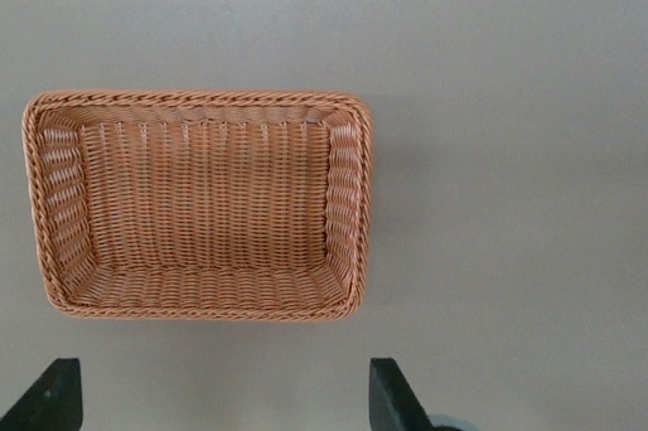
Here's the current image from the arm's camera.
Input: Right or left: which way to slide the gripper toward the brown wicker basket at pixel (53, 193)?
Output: left
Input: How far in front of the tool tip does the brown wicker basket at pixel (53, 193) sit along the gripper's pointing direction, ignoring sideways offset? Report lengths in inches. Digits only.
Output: 13.6
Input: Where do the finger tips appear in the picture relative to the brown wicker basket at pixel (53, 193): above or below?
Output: below
